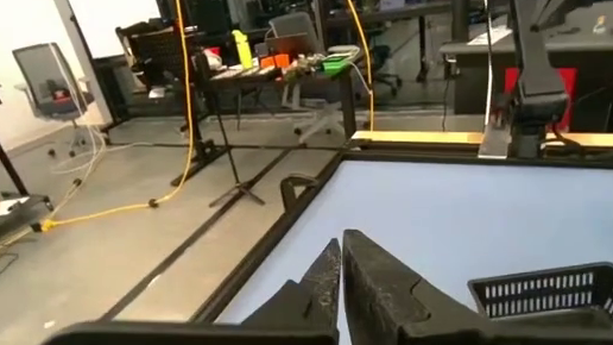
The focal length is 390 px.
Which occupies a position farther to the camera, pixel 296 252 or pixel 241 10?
pixel 241 10

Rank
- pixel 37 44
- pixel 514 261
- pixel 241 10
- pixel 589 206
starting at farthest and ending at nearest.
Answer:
pixel 37 44, pixel 241 10, pixel 589 206, pixel 514 261

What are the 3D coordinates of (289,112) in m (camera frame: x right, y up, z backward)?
(-0.199, 0.682, -4.444)

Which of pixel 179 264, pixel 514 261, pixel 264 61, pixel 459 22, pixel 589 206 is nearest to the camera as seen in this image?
pixel 514 261

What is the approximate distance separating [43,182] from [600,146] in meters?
4.505

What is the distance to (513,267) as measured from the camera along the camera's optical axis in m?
0.497

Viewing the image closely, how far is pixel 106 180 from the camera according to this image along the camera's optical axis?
3.603 meters

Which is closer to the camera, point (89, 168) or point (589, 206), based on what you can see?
point (589, 206)

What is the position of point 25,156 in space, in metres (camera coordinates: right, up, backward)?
(-3.532, 0.200, -4.752)

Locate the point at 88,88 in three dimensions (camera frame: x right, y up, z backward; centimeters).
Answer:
(-283.7, 108.6, -497.9)

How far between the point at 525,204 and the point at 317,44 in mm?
2405

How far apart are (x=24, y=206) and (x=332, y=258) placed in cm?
384.1

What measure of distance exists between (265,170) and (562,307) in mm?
2780

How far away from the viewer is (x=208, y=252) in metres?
2.234

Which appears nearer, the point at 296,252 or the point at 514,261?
the point at 514,261

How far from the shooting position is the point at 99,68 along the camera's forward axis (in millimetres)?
4993

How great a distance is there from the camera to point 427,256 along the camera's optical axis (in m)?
0.545

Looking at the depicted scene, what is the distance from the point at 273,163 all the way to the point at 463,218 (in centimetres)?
267.5

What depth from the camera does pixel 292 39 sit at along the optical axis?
8.870ft

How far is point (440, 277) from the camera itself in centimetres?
50.4

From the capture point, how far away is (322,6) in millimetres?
3539

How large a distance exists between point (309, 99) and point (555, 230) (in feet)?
9.963

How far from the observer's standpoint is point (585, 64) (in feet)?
3.019
